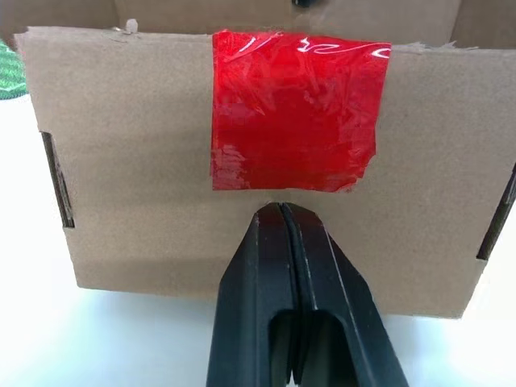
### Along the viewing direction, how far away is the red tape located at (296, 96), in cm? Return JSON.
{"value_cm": 8.0}

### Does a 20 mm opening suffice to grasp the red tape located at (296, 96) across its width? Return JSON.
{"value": false}

